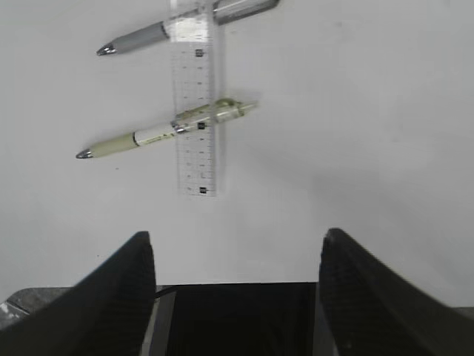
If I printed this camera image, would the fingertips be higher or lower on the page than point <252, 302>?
Higher.
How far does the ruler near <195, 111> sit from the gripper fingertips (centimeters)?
About 15.7 centimeters.
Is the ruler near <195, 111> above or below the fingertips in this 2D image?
Above.
